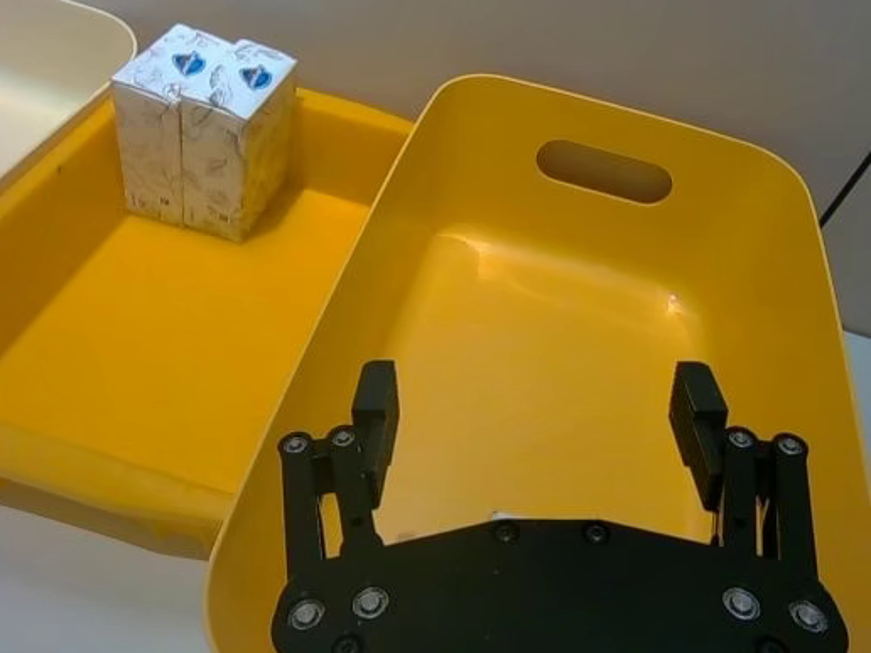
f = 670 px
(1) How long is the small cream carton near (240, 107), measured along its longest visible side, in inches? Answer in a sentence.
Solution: The estimate for the length of the small cream carton near (240, 107) is 4.4 in.
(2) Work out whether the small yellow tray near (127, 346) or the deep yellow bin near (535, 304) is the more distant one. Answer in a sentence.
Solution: In terms of distance to the camera, between the small yellow tray near (127, 346) and the deep yellow bin near (535, 304) the larger belongs to the deep yellow bin.
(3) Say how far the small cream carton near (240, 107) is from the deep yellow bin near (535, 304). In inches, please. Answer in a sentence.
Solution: The actual distance between the small cream carton near (240, 107) and the deep yellow bin near (535, 304) is close to 7.9 in.
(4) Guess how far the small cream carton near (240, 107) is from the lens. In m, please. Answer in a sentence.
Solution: The range from the camera to the small cream carton near (240, 107) is 0.329 m.
